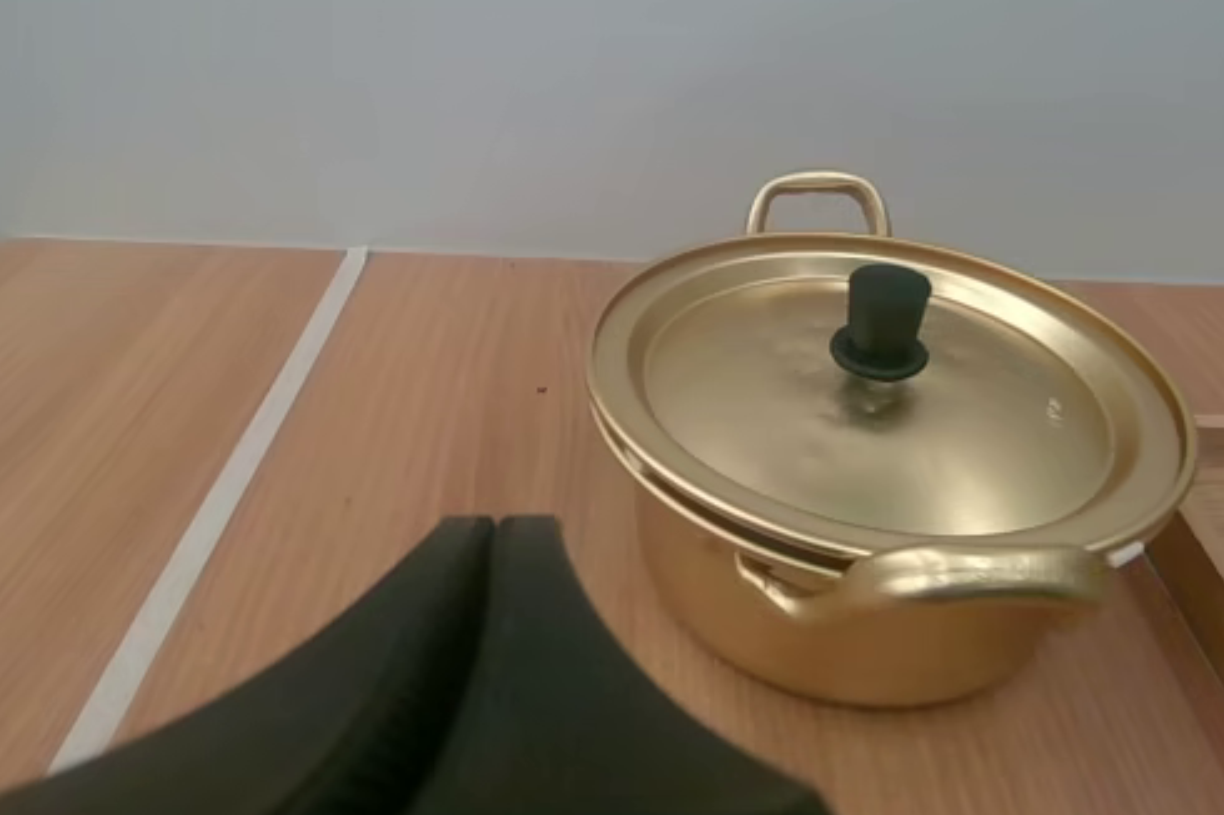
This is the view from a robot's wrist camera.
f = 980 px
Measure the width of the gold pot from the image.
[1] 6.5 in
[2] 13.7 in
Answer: 1
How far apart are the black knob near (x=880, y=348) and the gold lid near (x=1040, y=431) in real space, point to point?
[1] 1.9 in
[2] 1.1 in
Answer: 1
